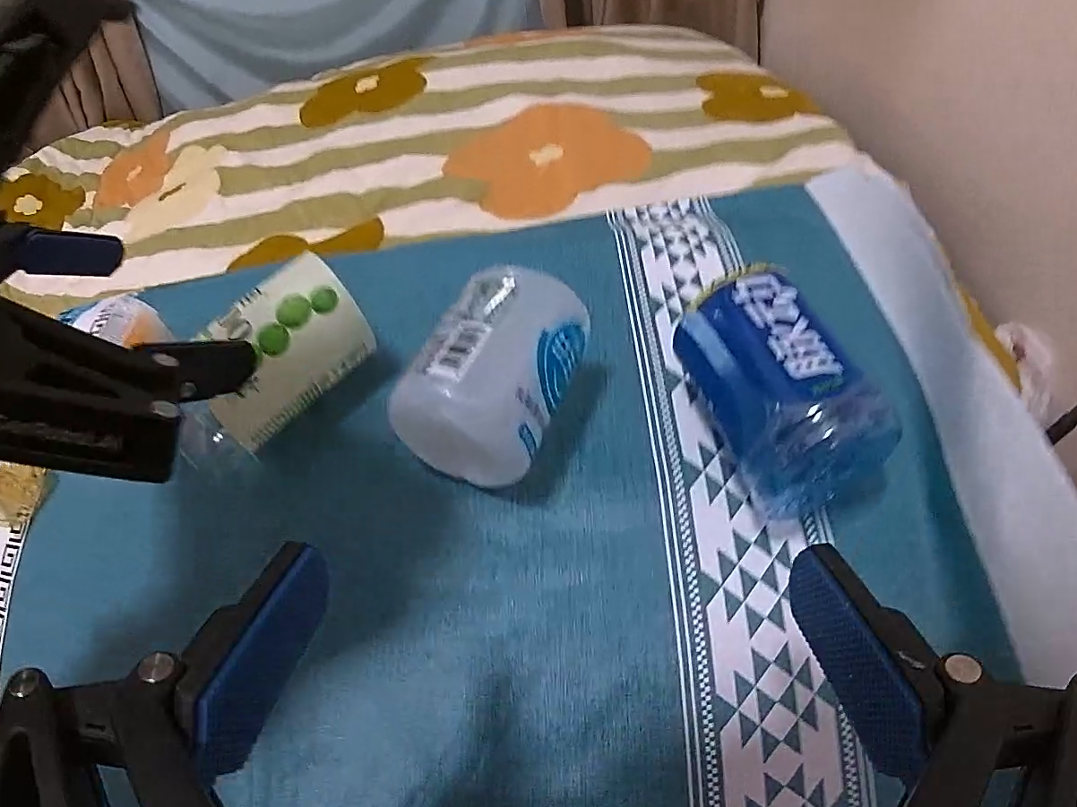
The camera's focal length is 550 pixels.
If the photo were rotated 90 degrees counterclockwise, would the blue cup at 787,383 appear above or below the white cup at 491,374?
Above
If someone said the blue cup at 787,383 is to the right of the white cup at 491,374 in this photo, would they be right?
Yes
